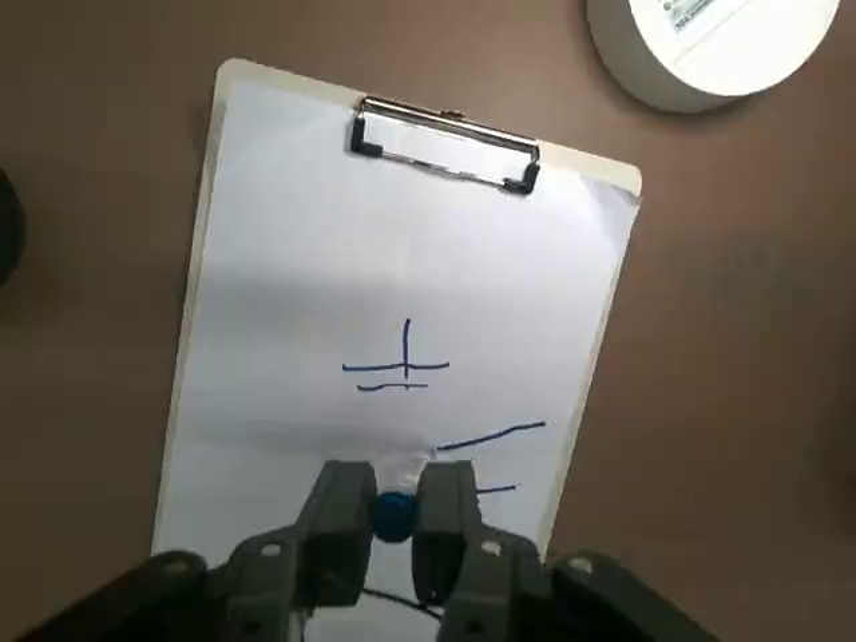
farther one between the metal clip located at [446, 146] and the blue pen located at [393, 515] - The metal clip.
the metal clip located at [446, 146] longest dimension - 95 mm.
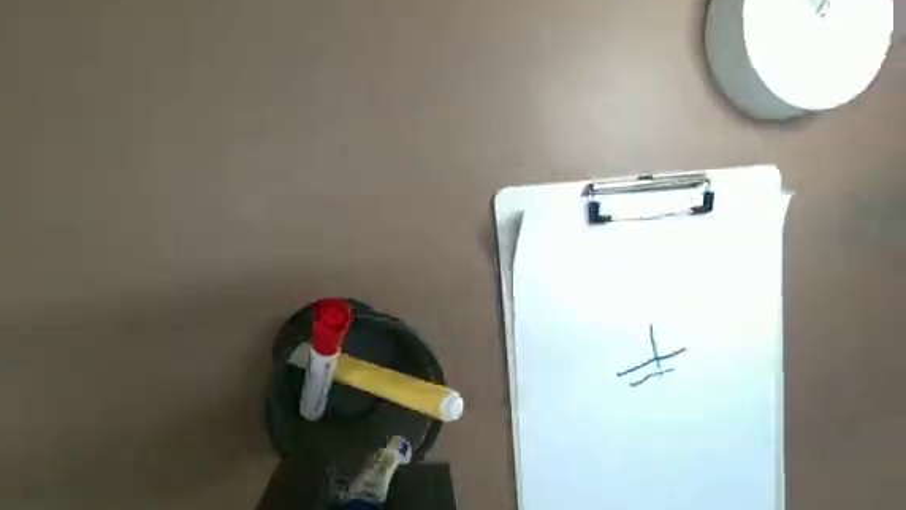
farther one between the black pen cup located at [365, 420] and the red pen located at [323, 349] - The black pen cup.
